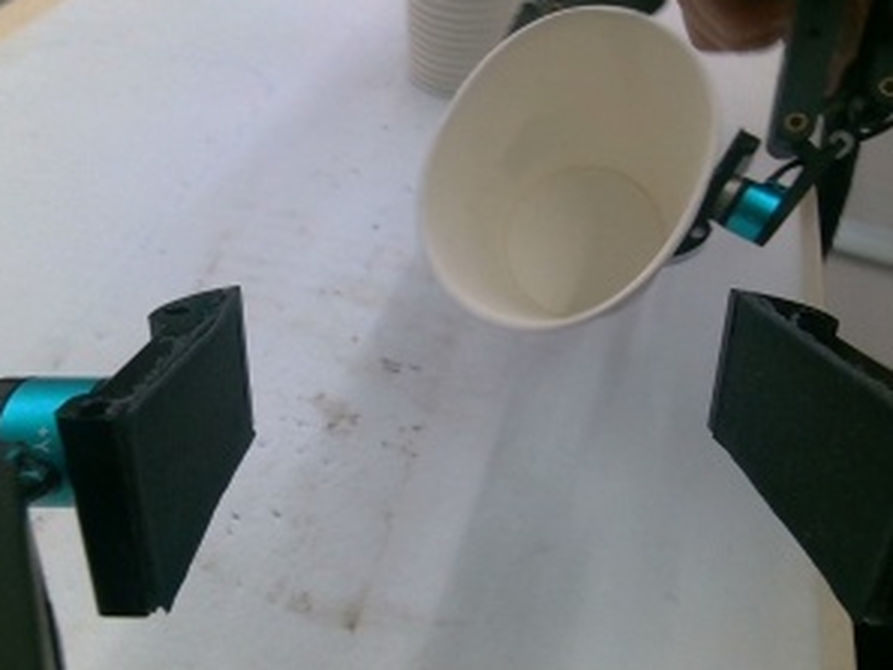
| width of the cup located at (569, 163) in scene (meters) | 0.08 |
